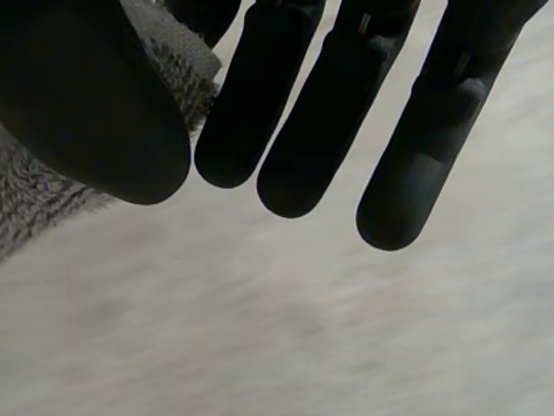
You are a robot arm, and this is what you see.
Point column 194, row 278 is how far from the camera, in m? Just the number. 0.554
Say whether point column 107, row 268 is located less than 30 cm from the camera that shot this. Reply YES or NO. NO
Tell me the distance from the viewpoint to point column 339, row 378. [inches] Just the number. 21.9
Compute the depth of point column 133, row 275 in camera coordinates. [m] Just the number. 0.538
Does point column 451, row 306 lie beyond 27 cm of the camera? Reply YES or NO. YES
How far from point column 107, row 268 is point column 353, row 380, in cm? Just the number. 26.6
